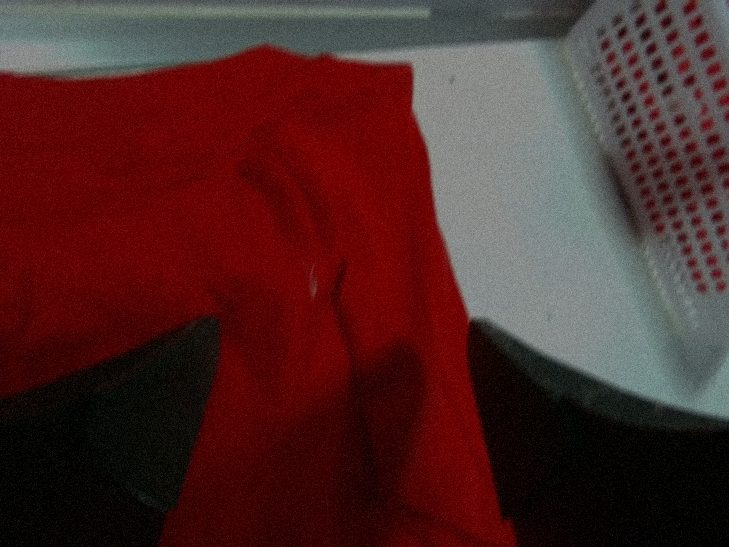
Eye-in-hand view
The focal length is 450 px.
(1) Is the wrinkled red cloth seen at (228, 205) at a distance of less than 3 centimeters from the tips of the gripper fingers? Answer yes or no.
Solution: No.
